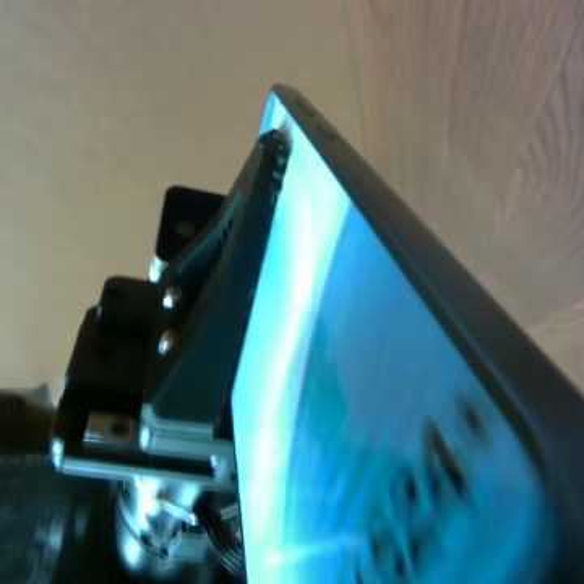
planar end effector move to the phone at pixel (433, 469): right 2.7 cm, up 2.2 cm
the phone at pixel (433, 469) distance from lens: 6.8 cm
